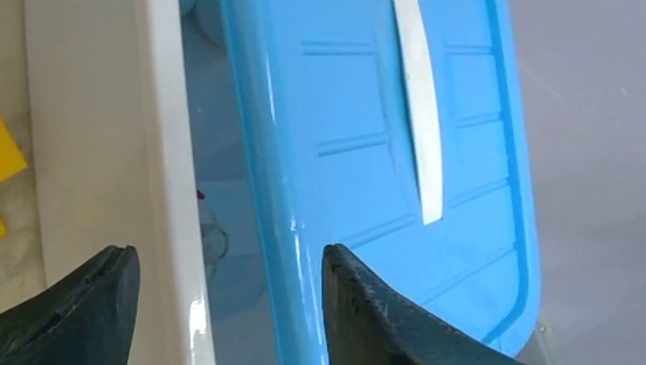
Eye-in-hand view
The scene depth at the spot at (397, 227) is 28.2 centimetres.
The spot at (97, 111) sits 24.3 centimetres from the camera.
The spot at (632, 141) lies at roughly 64.7 centimetres from the camera.
The spot at (203, 208) sits 22.4 centimetres from the camera.
The distance between the lens and the spot at (474, 204) is 34.5 centimetres.
Comparing the spot at (397, 223) with the spot at (192, 182), the nearer to the camera is the spot at (192, 182).
